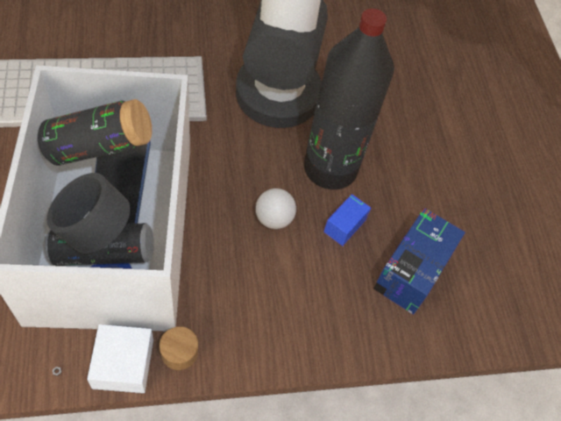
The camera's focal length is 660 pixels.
The camera sees the jar @ (95, 132) at a depth of 83.7 cm.
From the lens, the ball @ (275, 208) is about 94.0 cm away.
Of the box @ (418, 260) and the surface at (202, 117), the one nearer the lens is the box @ (418, 260).
